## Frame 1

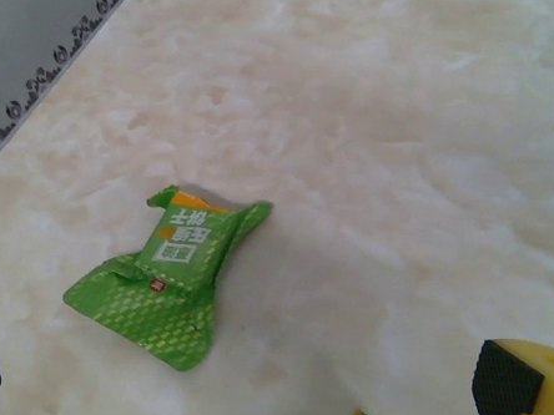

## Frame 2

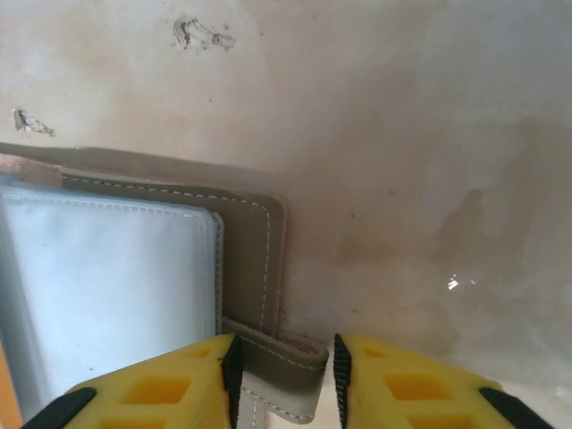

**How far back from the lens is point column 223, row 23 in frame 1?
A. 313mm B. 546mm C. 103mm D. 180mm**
A. 313mm

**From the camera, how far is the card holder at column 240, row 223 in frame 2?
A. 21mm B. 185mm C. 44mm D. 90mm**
D. 90mm

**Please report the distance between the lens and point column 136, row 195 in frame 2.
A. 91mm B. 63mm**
A. 91mm

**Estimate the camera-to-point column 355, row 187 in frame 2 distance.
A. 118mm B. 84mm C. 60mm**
B. 84mm

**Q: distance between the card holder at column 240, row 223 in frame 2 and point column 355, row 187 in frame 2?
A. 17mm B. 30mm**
B. 30mm

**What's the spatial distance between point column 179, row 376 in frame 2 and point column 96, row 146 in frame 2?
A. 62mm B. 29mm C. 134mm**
A. 62mm

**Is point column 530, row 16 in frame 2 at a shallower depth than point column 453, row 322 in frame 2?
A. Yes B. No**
A. Yes

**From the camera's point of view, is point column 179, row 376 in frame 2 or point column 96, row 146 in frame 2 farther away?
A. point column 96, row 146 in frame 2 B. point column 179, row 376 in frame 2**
A. point column 96, row 146 in frame 2

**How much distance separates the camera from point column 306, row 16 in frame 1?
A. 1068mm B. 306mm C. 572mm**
B. 306mm

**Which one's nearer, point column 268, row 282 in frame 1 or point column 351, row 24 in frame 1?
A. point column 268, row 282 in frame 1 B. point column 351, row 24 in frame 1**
A. point column 268, row 282 in frame 1

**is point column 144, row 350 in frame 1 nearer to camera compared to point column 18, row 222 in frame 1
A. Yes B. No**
A. Yes

